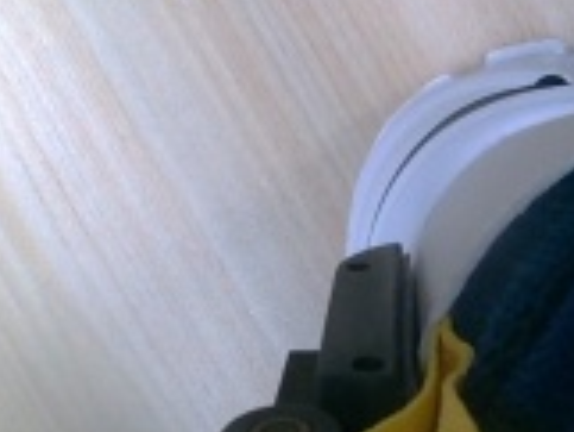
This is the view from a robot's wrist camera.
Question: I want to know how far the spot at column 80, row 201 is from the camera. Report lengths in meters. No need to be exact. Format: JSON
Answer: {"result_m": 0.17}

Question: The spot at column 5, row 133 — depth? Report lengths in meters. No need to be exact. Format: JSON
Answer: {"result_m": 0.18}

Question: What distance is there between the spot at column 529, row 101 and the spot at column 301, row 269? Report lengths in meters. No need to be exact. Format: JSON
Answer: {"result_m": 0.06}

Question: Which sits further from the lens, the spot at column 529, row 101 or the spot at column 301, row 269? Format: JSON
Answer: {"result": "spot at column 301, row 269"}

